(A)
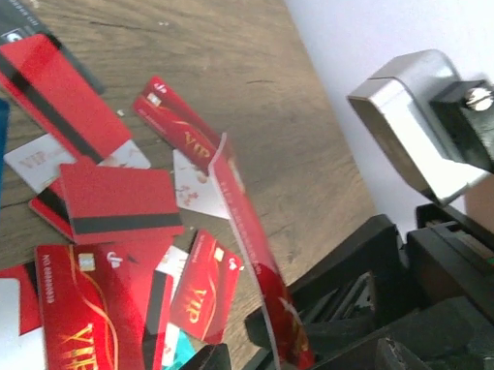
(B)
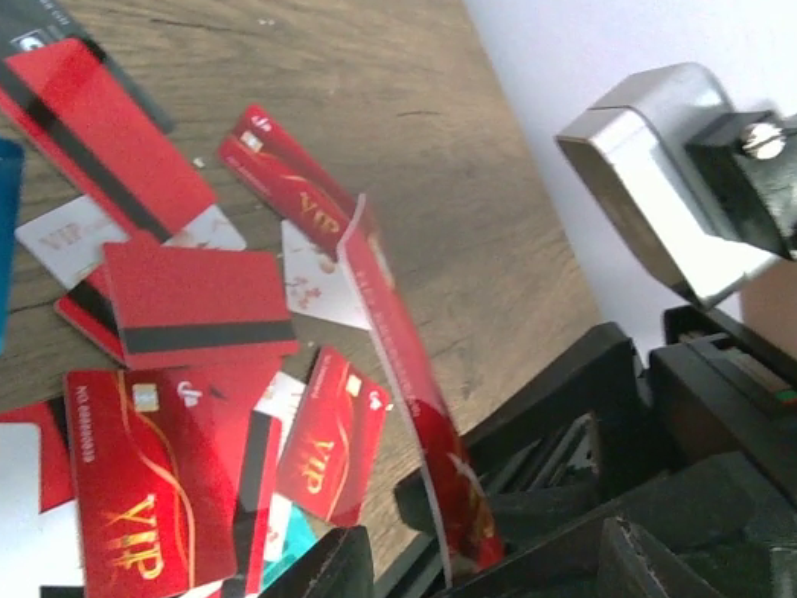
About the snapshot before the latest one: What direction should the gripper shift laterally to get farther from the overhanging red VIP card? right
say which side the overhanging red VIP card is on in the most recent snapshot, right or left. left
